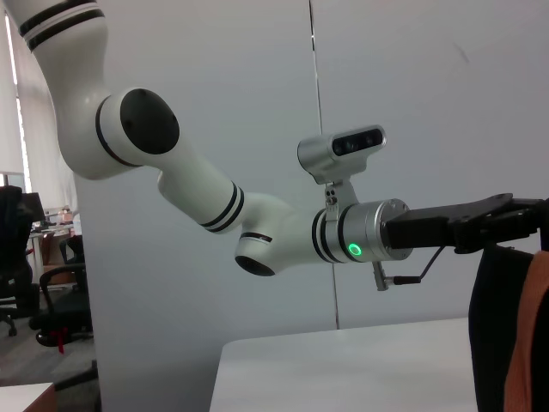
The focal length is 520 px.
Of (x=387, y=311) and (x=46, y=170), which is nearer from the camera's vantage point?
(x=387, y=311)

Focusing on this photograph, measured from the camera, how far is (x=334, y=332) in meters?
0.80

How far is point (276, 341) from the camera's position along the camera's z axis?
77.8 centimetres

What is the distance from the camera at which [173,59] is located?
76.5cm

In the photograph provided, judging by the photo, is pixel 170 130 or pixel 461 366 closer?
pixel 170 130

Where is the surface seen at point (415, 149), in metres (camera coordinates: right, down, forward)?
(0.217, -0.087, 0.802)

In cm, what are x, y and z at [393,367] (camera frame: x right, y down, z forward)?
(14.5, 19.8, 63.7)

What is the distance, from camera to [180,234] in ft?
2.59

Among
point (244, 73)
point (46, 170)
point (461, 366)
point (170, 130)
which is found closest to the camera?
point (170, 130)

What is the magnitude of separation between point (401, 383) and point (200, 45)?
0.53 metres

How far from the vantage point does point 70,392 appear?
2.35 metres

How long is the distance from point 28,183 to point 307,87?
389.6cm

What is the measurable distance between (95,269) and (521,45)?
729 millimetres

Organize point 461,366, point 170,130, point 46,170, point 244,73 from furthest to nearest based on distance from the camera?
point 46,170, point 244,73, point 461,366, point 170,130

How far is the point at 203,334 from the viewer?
0.80 meters

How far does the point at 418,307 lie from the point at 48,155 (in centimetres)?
417.6

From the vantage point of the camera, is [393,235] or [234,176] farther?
[234,176]

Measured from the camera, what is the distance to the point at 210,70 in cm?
77.0

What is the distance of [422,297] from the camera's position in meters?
0.83

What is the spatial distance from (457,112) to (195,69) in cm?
40.3

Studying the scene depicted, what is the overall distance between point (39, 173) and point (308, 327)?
399.0cm

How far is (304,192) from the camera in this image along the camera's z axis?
2.611ft

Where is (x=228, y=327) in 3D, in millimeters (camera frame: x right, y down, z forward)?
(-70, 188, 807)
